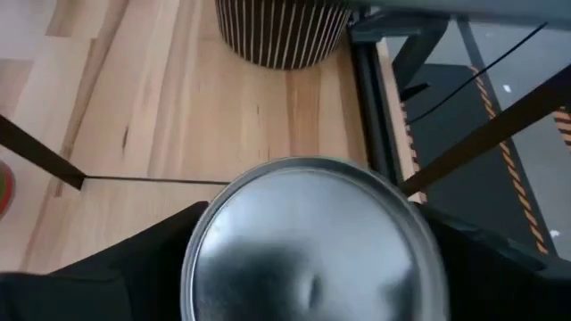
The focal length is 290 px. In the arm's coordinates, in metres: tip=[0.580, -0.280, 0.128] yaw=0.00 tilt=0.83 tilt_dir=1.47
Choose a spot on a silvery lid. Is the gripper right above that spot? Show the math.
Silvery lid: pixel (311, 241)
Going straight down, the gripper lands at: (313, 210)
Offset right in the image ~ -0.006 m
Offset up in the image ~ -0.017 m
Image right, in the arm's axes = (cos(yaw), sin(yaw)) = (cos(0.00), sin(0.00)) = (1.000, 0.000)
Image up, in the arm's axes = (-sin(yaw), cos(yaw)) = (0.000, 1.000)
Move = offset right * image right + offset up * image up = -0.006 * (1.000, 0.000) + (-0.017) * (0.000, 1.000) = (-0.006, -0.017) m
Goal = tip + move = (0.580, -0.280) + (-0.006, -0.017) = (0.574, -0.297) m
Distance to move = sqrt((-0.006)**2 + (-0.017)**2) = 0.018 m
Lined up (within 0.02 m)? 0.018 < 0.02, so yes
